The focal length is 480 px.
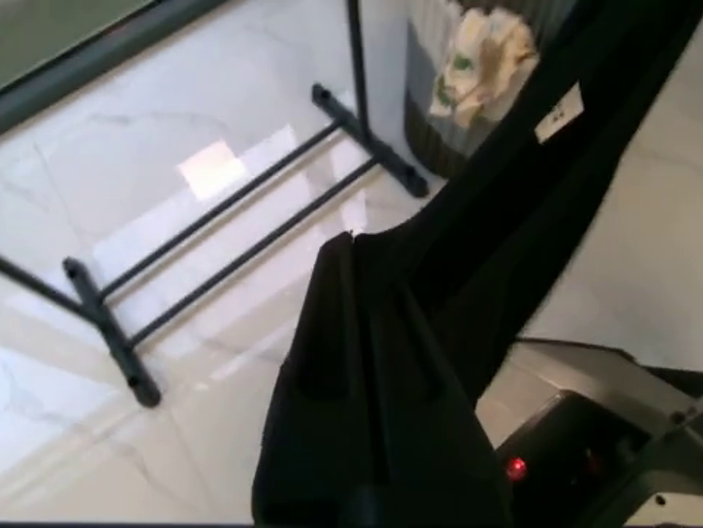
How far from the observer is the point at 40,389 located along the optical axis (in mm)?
921

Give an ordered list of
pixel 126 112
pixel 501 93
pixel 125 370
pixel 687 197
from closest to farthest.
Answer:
pixel 501 93, pixel 125 370, pixel 687 197, pixel 126 112

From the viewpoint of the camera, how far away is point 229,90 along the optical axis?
1.223m

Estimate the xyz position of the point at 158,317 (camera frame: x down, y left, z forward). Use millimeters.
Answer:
(110, 396, 949)

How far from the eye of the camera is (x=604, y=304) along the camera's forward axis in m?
0.955

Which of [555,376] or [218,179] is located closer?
[555,376]

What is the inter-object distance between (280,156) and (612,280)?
2.467 feet

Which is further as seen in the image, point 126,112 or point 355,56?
point 126,112

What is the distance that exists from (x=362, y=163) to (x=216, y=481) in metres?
0.731

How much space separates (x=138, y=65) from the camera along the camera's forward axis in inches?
50.34

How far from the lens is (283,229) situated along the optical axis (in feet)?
3.364

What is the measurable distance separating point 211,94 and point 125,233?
43.7 cm

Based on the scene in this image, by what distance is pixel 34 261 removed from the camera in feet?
3.422

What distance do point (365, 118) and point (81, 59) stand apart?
0.823 metres

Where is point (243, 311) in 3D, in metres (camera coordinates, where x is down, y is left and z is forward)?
(0.099, 0.223, 0.969)

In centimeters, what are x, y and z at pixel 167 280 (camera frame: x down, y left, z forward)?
(3.7, 40.0, 100.7)

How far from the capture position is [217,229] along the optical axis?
105.3 centimetres

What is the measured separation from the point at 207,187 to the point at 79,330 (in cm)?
42.4

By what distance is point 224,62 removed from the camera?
1267 millimetres

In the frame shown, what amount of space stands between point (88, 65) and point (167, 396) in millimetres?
930

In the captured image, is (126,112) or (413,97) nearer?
(413,97)

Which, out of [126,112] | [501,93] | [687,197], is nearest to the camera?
[501,93]

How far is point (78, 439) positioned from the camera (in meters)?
0.880
